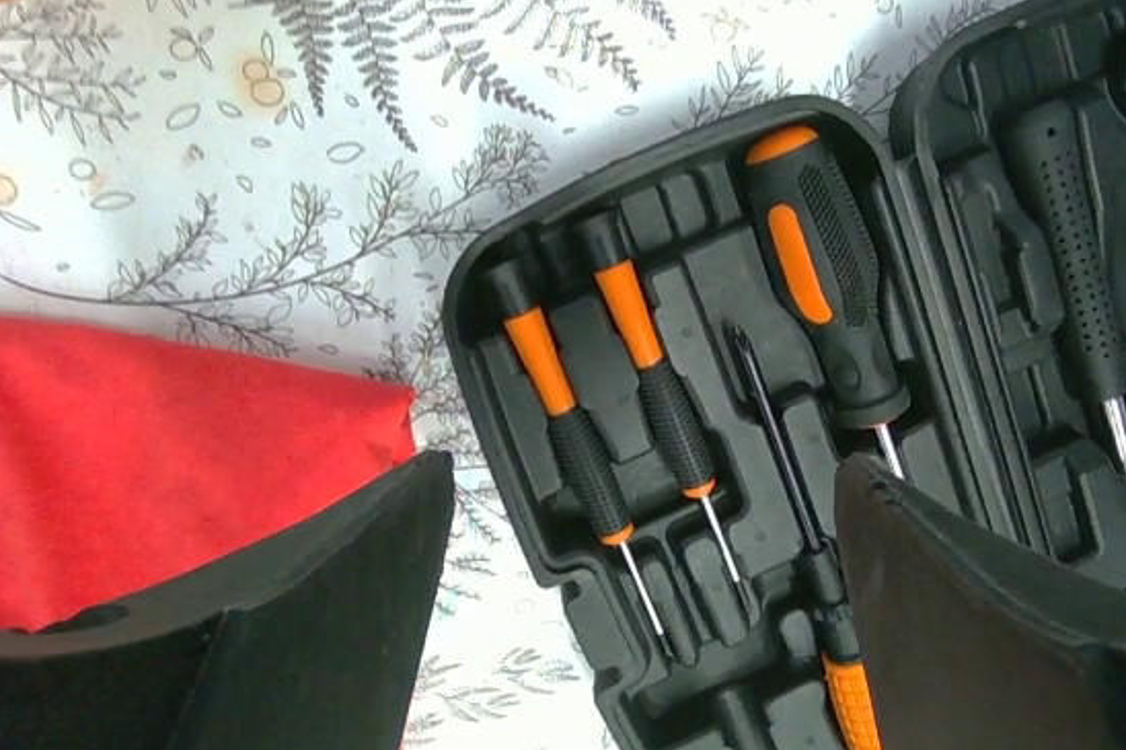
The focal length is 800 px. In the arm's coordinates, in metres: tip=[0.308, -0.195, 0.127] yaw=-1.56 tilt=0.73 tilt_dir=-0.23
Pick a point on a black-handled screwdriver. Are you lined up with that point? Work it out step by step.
Black-handled screwdriver: pixel (576, 440)
Where the gripper would land if lowered straight down: (580, 379)
Offset right in the picture ~ -0.001 m
Offset up in the picture ~ -0.018 m
Picture right, in the arm's axes = (cos(yaw), sin(yaw)) = (cos(-1.56), sin(-1.56)) = (0.011, -1.000)
Picture up, in the arm's axes = (-sin(yaw), cos(yaw)) = (1.000, 0.011)
Move = offset right * picture right + offset up * picture up = -0.001 * (0.011, -1.000) + (-0.018) * (1.000, 0.011) = (-0.018, 0.001) m
New position = tip + move = (0.308, -0.195) + (-0.018, 0.001) = (0.290, -0.194) m
Length of the move = sqrt((-0.018)**2 + 0.001**2) = 0.018 m
Lined up (within 0.02 m)? 0.018 < 0.02, so yes
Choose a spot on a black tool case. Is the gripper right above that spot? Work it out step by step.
Black tool case: pixel (726, 732)
Where the gripper would land if lowered straight down: (580, 379)
Offset right in the picture ~ 0.050 m
Offset up in the picture ~ -0.127 m
Picture right, in the arm's axes = (cos(yaw), sin(yaw)) = (cos(-1.56), sin(-1.56)) = (0.011, -1.000)
Picture up, in the arm's axes = (-sin(yaw), cos(yaw)) = (1.000, 0.011)
Move = offset right * picture right + offset up * picture up = 0.050 * (0.011, -1.000) + (-0.127) * (1.000, 0.011) = (-0.126, -0.051) m
New position = tip + move = (0.308, -0.195) + (-0.126, -0.051) = (0.182, -0.246) m
Length of the move = sqrt((-0.126)**2 + (-0.051)**2) = 0.136 m
Lined up (within 0.02 m)? 0.136 >= 0.02, so no
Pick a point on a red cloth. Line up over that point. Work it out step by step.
Red cloth: pixel (151, 455)
Where the gripper would land if lowered straight down: (580, 379)
Offset right in the picture ~ -0.120 m
Offset up in the picture ~ -0.019 m
Picture right, in the arm's axes = (cos(yaw), sin(yaw)) = (cos(-1.56), sin(-1.56)) = (0.011, -1.000)
Picture up, in the arm's axes = (-sin(yaw), cos(yaw)) = (1.000, 0.011)
Move = offset right * picture right + offset up * picture up = -0.120 * (0.011, -1.000) + (-0.019) * (1.000, 0.011) = (-0.020, 0.120) m
New position = tip + move = (0.308, -0.195) + (-0.020, 0.120) = (0.288, -0.075) m
Length of the move = sqrt((-0.020)**2 + 0.120**2) = 0.122 m
Lined up before moving (within 0.02 m)? 0.122 >= 0.02, so no
